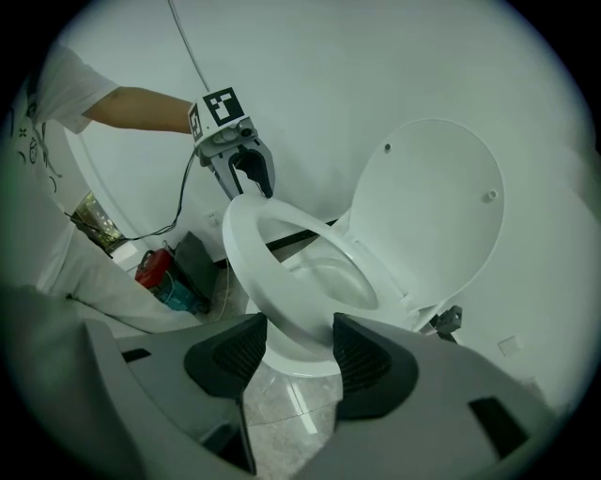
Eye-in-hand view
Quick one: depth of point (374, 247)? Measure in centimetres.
40.2 centimetres

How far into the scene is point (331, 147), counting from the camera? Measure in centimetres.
74.2 centimetres

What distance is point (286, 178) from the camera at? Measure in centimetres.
78.1 centimetres

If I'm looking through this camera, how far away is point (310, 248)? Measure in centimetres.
48.6 centimetres

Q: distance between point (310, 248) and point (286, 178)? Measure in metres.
0.506 metres

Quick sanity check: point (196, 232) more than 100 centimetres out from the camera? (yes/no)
no

